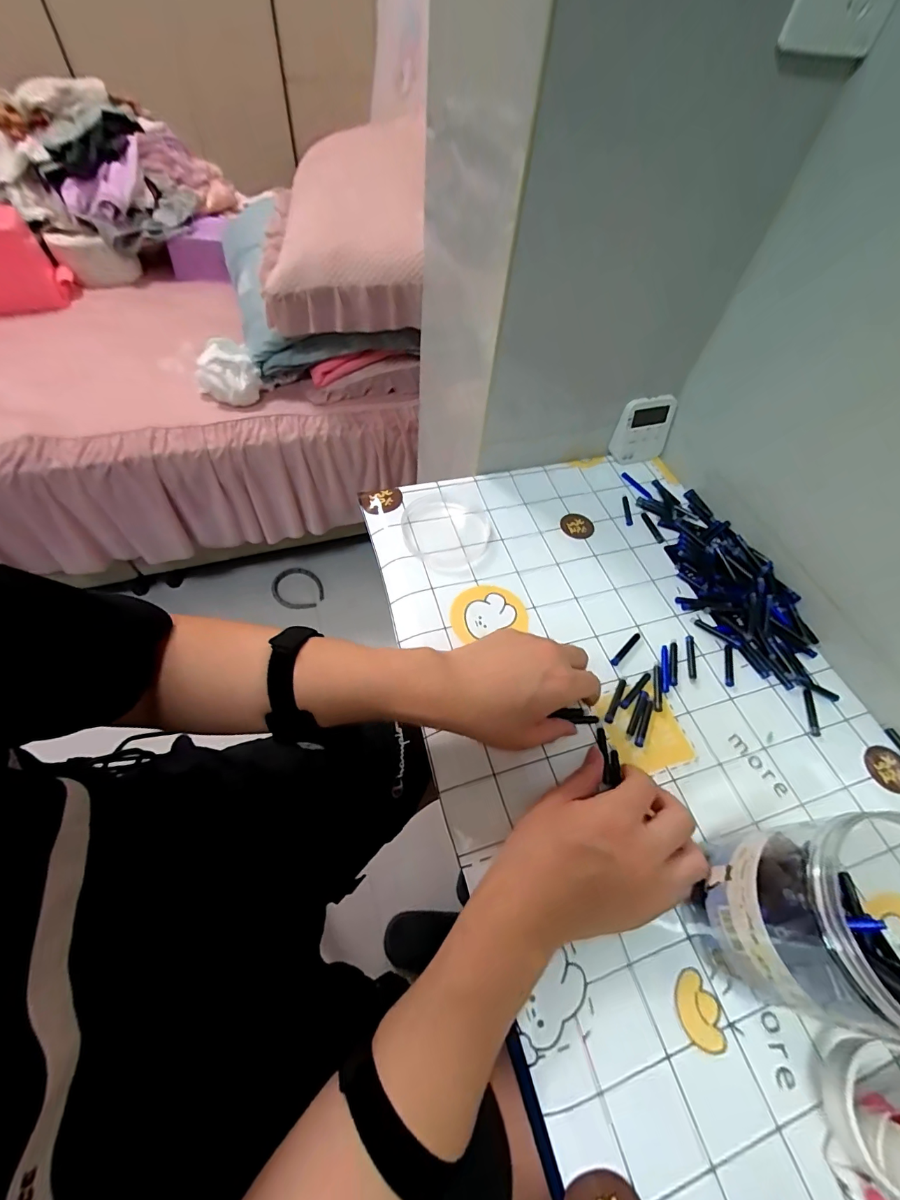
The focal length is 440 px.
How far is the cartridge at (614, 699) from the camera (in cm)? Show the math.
Opposite edges: (624, 679), (606, 723)
Physical span ≈ 4.4 cm
Span in pixels = √((624 - 606)² + (723 - 679)²) = 48 px
Distance from the camera = focal length · physical span / span in pixels = 440 · 4.4 / 48 = 40.3 cm
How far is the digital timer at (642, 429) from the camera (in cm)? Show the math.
Opposite edges: (609, 454), (676, 399)
Physical span ≈ 11.5 cm
Span in pixels = √((676 - 609)² + (454 - 399)²) = 87 px
Distance from the camera = focal length · physical span / span in pixels = 440 · 11.5 / 87 = 58.2 cm
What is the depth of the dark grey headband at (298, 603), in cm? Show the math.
Opposite edges: (271, 589), (324, 589)
Physical span ≈ 16.0 cm
Span in pixels = 324 - 271 = 53 px
Distance from the camera = focal length · physical span / span in pixels = 440 · 16.0 / 53 = 132.8 cm
